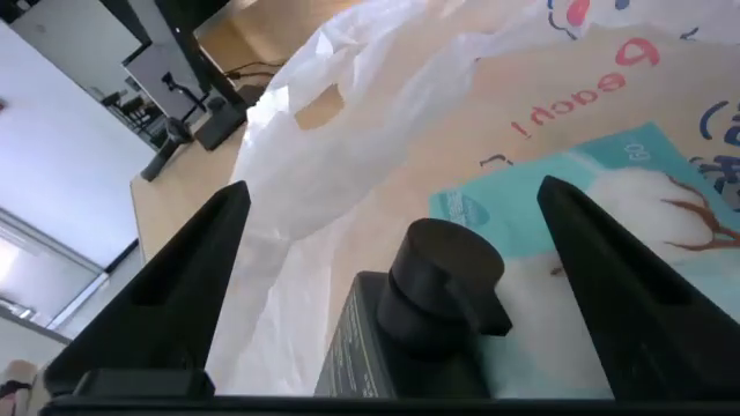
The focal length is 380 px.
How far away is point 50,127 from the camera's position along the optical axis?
282.8cm

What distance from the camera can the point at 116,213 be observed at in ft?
10.527

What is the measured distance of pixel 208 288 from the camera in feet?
0.298

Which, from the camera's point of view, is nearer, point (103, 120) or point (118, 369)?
point (118, 369)

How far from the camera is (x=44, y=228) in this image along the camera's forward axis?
2.969 metres

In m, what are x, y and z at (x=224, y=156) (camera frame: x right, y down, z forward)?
(-0.259, -0.090, 0.671)

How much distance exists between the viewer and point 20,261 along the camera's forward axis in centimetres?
293.4

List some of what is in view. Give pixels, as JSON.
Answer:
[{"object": "light blue packet", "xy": [601, 198]}, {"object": "bag", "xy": [346, 150]}, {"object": "black cap", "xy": [445, 272]}]

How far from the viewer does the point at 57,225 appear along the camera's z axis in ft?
9.886

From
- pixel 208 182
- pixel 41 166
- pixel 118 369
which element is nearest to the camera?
pixel 118 369

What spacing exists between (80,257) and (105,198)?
55.0 cm

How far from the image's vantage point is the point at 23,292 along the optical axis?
299.6cm

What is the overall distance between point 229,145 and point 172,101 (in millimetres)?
706

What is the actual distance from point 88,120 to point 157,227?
10.230 feet

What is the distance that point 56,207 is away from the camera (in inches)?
117.03

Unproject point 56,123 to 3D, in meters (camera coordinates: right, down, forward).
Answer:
(-2.396, -0.643, 2.842)

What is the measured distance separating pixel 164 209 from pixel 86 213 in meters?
3.181

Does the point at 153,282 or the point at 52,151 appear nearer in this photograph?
the point at 153,282
